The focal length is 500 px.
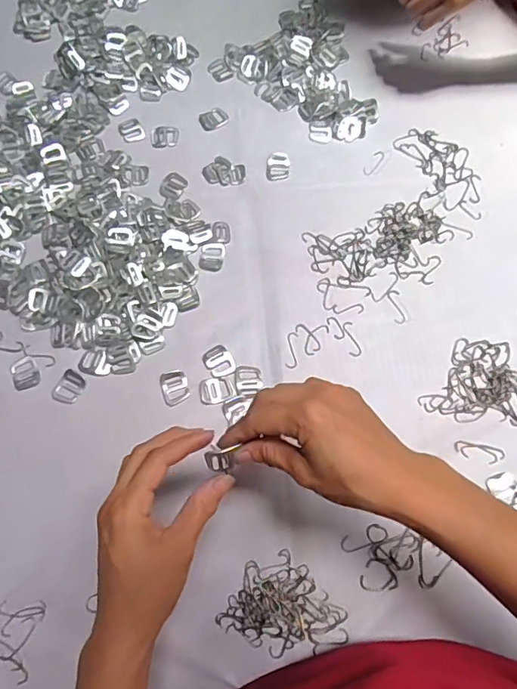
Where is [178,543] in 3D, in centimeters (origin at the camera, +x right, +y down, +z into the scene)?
(-4.9, 12.3, 30.8)

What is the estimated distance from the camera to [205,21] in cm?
67.4

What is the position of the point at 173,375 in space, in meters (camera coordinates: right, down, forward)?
(-0.086, 0.032, 0.507)

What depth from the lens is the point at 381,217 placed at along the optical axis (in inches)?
22.47

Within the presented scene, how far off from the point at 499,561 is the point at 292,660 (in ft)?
0.778

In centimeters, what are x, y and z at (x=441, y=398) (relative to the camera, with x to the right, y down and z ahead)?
(18.4, 5.4, 50.0)

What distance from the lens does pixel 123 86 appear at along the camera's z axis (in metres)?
0.634

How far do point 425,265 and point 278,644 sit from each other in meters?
0.403

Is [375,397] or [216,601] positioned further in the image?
[375,397]

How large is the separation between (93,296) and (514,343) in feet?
1.450

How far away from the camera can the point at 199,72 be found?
64.4cm

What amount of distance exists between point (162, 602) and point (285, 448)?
0.385 feet

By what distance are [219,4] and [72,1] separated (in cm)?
20.2

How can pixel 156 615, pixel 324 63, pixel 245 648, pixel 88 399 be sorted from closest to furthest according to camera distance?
pixel 156 615
pixel 245 648
pixel 88 399
pixel 324 63

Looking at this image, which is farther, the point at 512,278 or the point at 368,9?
the point at 368,9

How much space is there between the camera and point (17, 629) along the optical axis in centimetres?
43.2

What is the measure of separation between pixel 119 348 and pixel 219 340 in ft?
0.338

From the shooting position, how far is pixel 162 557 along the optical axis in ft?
0.985

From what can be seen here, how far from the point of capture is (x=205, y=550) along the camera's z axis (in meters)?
0.449

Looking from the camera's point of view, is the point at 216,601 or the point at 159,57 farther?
the point at 159,57

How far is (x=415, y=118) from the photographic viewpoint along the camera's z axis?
0.617 meters

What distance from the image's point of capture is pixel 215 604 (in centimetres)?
43.7

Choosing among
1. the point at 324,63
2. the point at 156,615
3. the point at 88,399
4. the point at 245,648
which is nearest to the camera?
the point at 156,615
